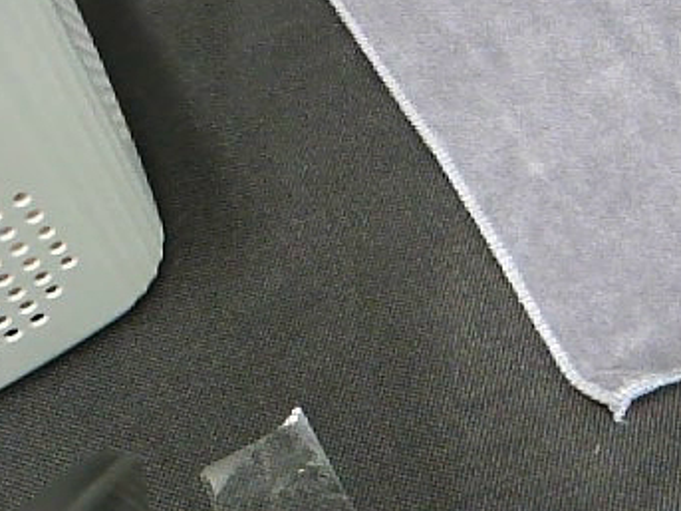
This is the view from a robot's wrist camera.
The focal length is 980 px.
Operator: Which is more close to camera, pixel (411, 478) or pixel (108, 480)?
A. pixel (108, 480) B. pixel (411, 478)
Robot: A. pixel (108, 480)
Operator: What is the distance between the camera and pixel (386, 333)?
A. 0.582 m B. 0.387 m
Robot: B. 0.387 m
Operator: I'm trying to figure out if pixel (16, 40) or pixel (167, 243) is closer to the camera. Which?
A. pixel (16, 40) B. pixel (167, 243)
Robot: A. pixel (16, 40)
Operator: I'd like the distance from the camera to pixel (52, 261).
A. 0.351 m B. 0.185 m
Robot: A. 0.351 m
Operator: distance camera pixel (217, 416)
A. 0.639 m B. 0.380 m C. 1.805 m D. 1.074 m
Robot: B. 0.380 m
